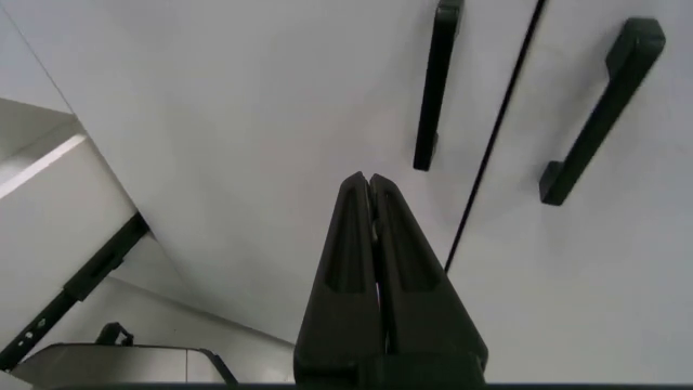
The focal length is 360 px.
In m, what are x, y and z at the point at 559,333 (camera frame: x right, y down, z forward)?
(0.193, 0.123, 0.317)

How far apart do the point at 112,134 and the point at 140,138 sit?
0.040 m

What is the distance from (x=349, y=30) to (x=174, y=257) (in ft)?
1.458

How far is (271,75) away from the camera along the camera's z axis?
0.228 metres

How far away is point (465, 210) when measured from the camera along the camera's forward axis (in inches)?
9.99

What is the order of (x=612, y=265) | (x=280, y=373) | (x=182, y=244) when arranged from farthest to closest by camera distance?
1. (x=280, y=373)
2. (x=182, y=244)
3. (x=612, y=265)

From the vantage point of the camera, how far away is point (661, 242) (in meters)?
0.217

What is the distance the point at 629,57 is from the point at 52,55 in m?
0.394

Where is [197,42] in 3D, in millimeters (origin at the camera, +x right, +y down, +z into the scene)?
(-97, -101, 231)

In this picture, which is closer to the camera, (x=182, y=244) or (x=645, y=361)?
(x=645, y=361)

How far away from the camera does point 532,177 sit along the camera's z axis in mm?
215

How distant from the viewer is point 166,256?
525mm

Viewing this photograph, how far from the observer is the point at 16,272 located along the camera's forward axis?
0.360 m

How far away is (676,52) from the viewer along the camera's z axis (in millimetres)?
149

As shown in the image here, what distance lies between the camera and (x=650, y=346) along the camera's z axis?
0.289 meters

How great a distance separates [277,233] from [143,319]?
1.948 feet

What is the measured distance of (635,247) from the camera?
0.742ft

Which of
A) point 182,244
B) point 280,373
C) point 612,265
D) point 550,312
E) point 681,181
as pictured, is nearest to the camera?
point 681,181

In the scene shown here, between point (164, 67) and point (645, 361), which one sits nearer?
point (164, 67)

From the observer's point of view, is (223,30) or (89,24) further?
(89,24)

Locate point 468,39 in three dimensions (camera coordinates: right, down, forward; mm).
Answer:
(60, -77, 173)

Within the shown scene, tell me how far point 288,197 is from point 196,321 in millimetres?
580

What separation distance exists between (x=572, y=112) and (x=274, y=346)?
27.07 inches
